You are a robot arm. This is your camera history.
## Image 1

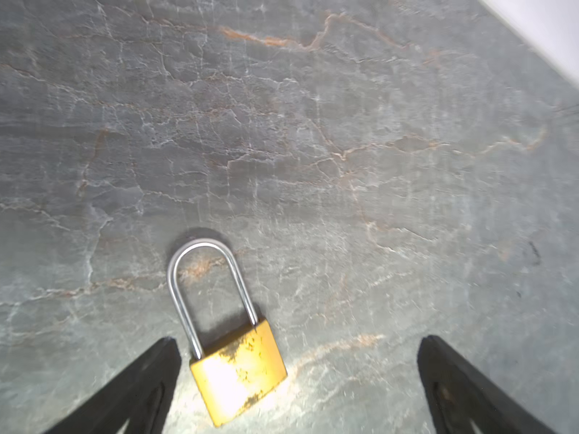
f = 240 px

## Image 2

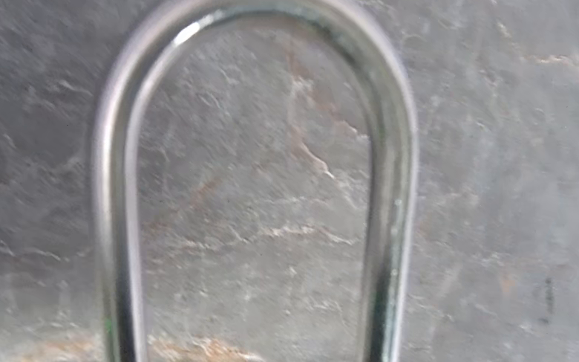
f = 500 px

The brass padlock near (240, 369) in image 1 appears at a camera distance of 17.2 cm.
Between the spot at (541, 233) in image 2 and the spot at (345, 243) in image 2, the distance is 21.3 cm.
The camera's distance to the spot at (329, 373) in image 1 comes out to 21.5 cm.
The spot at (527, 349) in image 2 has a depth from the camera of 39.1 cm.
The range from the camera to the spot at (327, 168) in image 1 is 21.9 cm.
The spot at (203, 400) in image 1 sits 17.8 cm from the camera.
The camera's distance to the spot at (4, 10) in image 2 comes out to 13.1 cm.
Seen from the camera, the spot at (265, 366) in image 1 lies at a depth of 17.9 cm.
